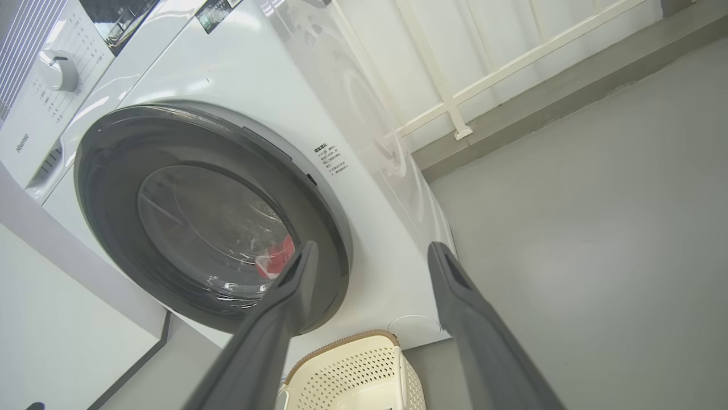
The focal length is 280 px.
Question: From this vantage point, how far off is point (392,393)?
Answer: It's roughly 23.6 inches from the lens.

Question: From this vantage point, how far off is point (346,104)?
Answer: It's roughly 17.4 inches from the lens.

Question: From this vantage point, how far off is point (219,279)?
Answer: It's roughly 23.6 inches from the lens.

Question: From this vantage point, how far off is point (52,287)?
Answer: It's roughly 53.3 inches from the lens.

